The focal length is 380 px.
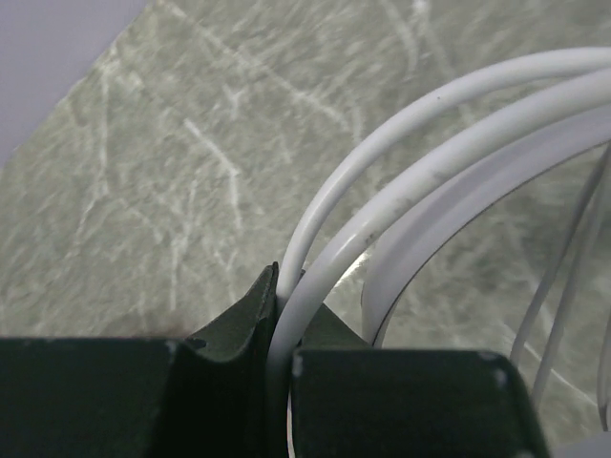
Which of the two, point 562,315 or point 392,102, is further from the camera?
point 392,102

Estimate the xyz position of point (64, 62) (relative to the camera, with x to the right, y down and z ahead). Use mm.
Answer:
(-313, -220, 482)

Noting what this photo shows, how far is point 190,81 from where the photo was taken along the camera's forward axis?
456 millimetres

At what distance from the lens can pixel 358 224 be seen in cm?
7.5

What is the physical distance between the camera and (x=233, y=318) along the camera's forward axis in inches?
3.71

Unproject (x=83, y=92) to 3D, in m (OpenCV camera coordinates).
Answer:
(-0.301, -0.190, 0.504)

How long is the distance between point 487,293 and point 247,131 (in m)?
0.303

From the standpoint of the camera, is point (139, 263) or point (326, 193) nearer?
point (326, 193)

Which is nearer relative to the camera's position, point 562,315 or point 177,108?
point 562,315

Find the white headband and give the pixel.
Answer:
[401, 181]

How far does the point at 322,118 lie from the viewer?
15.89 inches

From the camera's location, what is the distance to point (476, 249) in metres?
0.350

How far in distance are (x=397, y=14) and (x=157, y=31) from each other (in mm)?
302

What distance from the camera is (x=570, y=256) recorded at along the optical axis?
328 mm

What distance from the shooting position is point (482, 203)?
0.086 metres

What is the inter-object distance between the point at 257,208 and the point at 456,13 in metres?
0.286

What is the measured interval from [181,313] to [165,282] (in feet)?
0.138

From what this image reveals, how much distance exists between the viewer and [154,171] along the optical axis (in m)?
0.460
